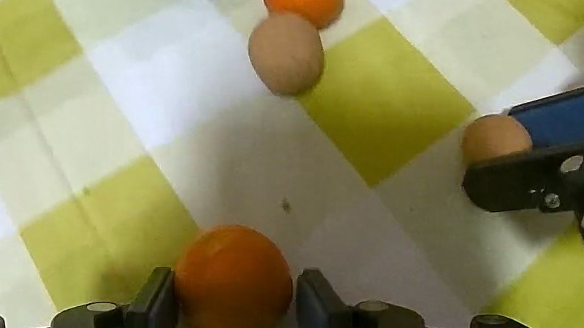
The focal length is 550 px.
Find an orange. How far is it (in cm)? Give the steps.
Position in the image: (234, 284)
Edge pixels: (187, 249), (280, 318)
Span in pixels = sqrt((280 - 187)^2 + (318 - 249)^2) = 116 px
True span: about 3.1 cm
Distance from the camera = focal length * true span / span in pixels = 550 * 3.1 / 116 = 14.7 cm
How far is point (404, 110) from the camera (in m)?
0.193
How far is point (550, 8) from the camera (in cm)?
21.0
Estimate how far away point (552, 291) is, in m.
0.158
